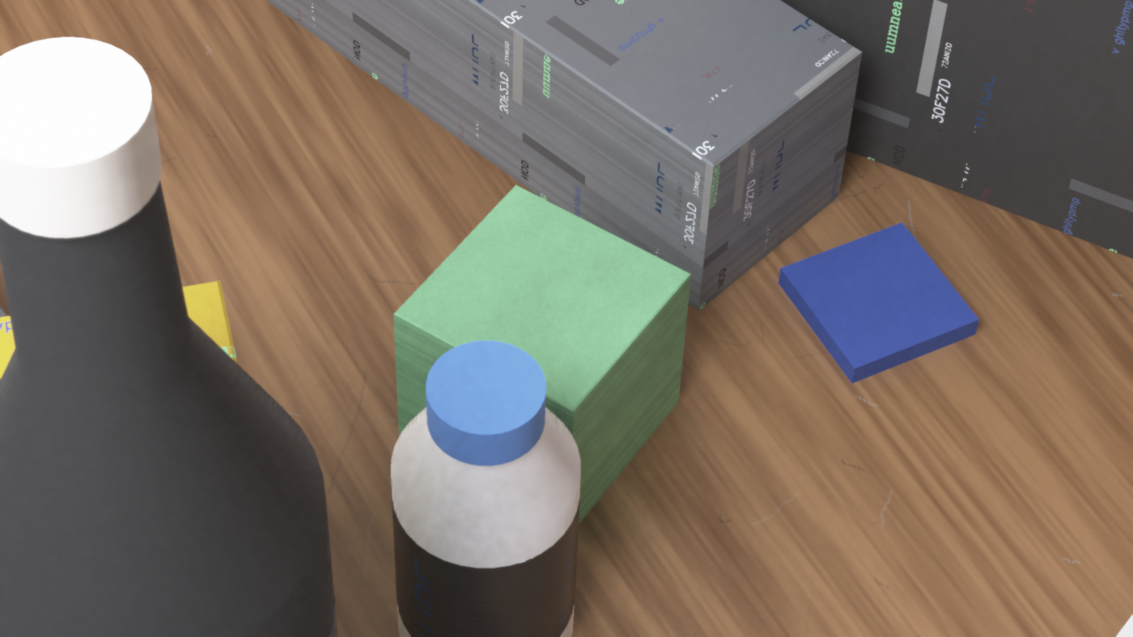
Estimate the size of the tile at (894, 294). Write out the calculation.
Real size: about 4.7 cm
Edges: (811, 327), (944, 275)
Apparent size = sqrt((944 - 811)^2 + (327 - 275)^2) = 143 px
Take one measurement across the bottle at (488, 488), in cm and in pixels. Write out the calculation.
Real size: about 4.8 cm
Edges: (392, 488), (579, 488)
Apparent size = 579 - 392 = 187 px
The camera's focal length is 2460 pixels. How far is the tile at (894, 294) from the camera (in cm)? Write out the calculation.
Distance from the camera = focal length * real size / apparent size = 2460 * 4.7 / 143 = 80.9 cm
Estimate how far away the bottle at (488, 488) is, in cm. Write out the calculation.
Distance from the camera = focal length * real size / apparent size = 2460 * 4.8 / 187 = 63.1 cm
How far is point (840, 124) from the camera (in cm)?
77.2
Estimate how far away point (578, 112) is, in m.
0.76
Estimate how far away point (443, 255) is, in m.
0.78
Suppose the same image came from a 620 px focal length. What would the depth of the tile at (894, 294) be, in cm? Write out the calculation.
Distance from the camera = focal length * real size / apparent size = 620 * 4.7 / 143 = 20.4 cm
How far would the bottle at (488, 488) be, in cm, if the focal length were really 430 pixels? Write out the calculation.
Distance from the camera = focal length * real size / apparent size = 430 * 4.8 / 187 = 11.0 cm
